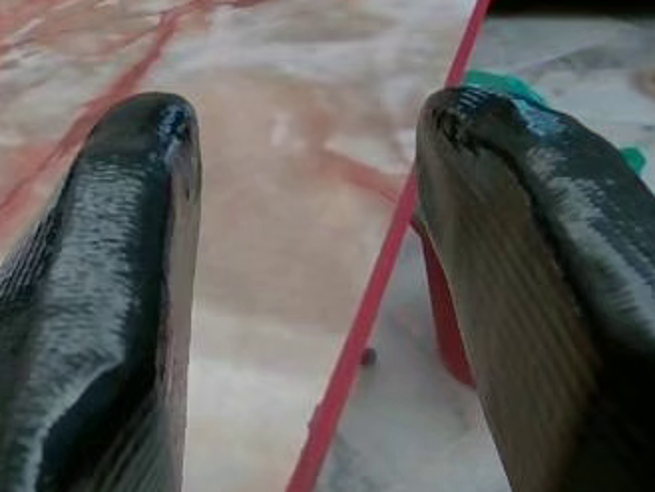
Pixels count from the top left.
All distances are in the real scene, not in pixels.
Say how far the spot at pixel column 263, row 112 is from the spot at pixel column 72, row 273.
Answer: 283mm
What distance is the spot at pixel column 72, row 273 from the camera at?
Answer: 60mm
Depth order question: does the spot at pixel column 433, row 489 come after the spot at pixel column 263, row 112 going away from the camera?
Answer: yes
Estimate how far from the lens the spot at pixel column 92, row 267 is.
Answer: 60mm
how far apart the spot at pixel column 433, row 489 and the spot at pixel column 331, row 377
Answer: 859mm
